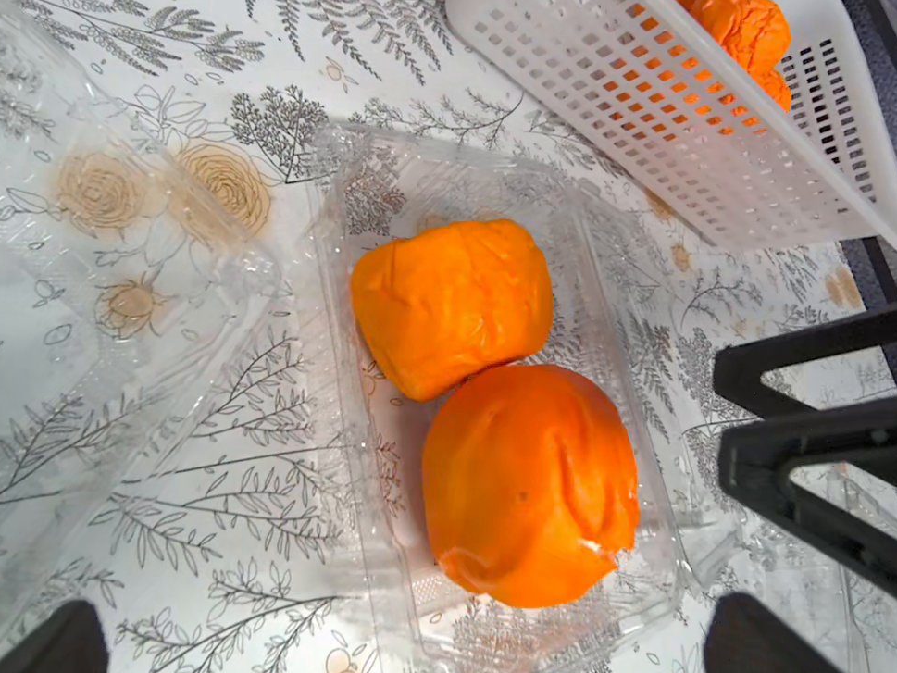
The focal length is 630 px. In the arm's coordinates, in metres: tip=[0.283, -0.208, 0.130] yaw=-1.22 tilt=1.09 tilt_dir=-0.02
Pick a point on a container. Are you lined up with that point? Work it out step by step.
Container: pixel (479, 653)
Going straight down, the gripper lands at: (168, 630)
Offset right in the image ≈ 0.116 m
Offset up in the image ≈ -0.007 m
Image right, in the arm's axes = (cos(yaw), sin(yaw)) = (cos(-1.22), sin(-1.22)) = (0.344, -0.939)
Image up, in the arm's axes = (-sin(yaw), cos(yaw)) = (0.939, 0.344)
Move = offset right · image right + offset up · image up = 0.116 · (0.344, -0.939) + (-0.007) · (0.939, 0.344) = (0.033, -0.111) m
New position = tip + move = (0.283, -0.208) + (0.033, -0.111) = (0.316, -0.319) m
Distance to move = √(0.033² + (-0.111)²) = 0.116 m
Lined up (within 0.02 m)? 0.116 ≥ 0.02, so no
